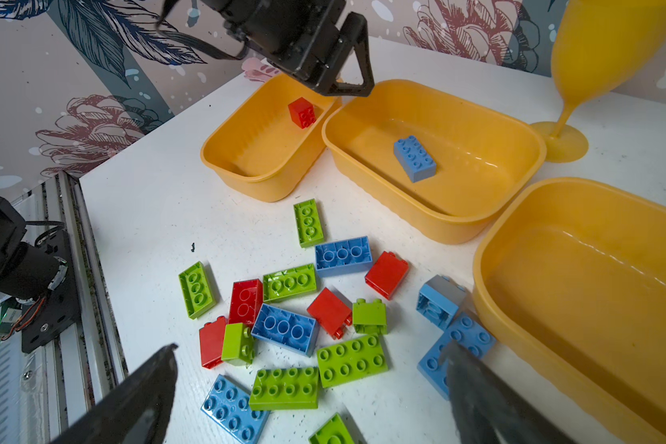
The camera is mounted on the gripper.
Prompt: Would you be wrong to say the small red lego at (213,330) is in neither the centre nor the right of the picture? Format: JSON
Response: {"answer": "no"}

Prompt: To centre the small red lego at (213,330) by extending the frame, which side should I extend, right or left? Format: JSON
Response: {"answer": "left"}

